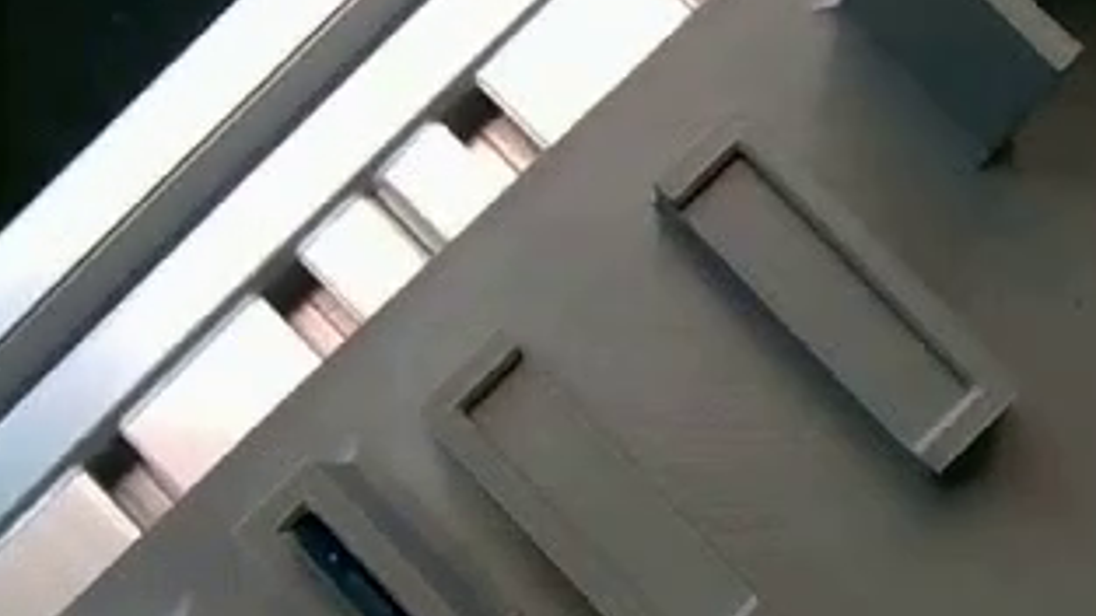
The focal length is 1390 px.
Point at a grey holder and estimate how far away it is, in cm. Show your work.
Position in the image: (810, 267)
Opposite edges: (696, 152), (981, 436)
Apparent size = sqrt((981 - 696)**2 + (436 - 152)**2) = 402 px
Physical size ~ 5.7 cm
Depth = focal length * physical size / apparent size = 1390 * 5.7 / 402 = 19.7 cm
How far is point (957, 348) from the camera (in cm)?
19.4
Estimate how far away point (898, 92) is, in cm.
20.8
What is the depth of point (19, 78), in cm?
108.0
